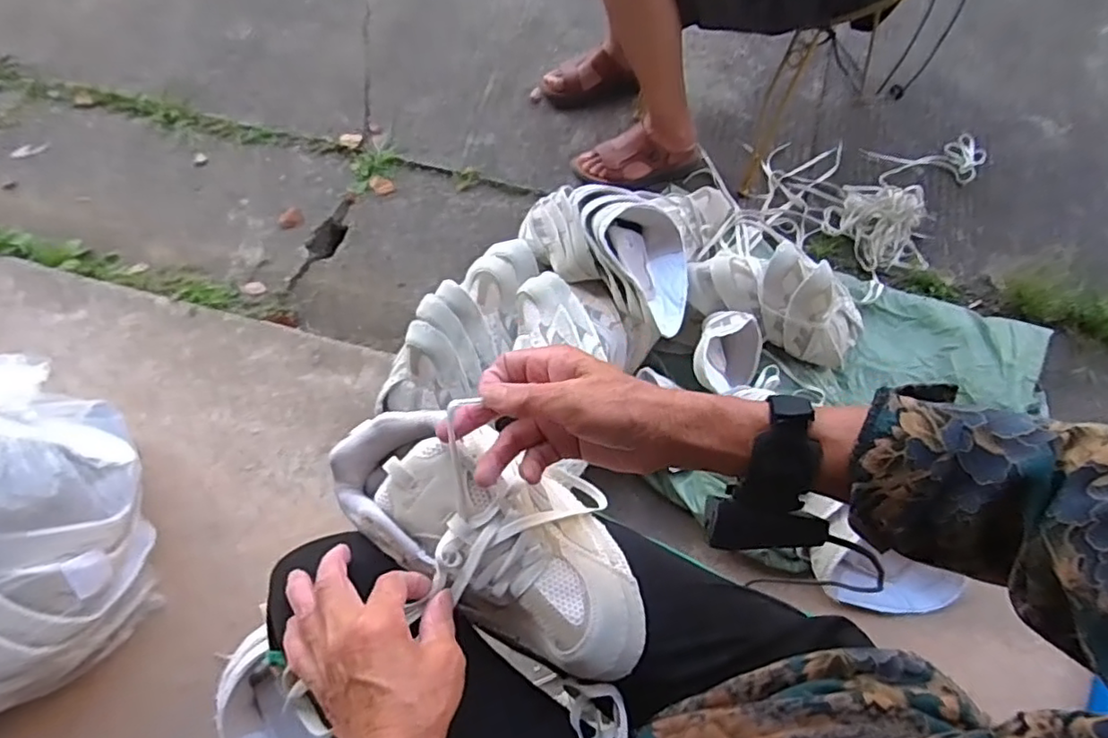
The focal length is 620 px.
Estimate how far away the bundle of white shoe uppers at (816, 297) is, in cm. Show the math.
Endpoints: (759, 280), (859, 335)
Physical span ≈ 15.6 cm
Span in the image = sqrt((859 - 759)^2 + (335 - 280)^2) = 114 px
Distance from the camera = focal length * physical span / span in the image = 620 * 15.6 / 114 = 84.8 cm
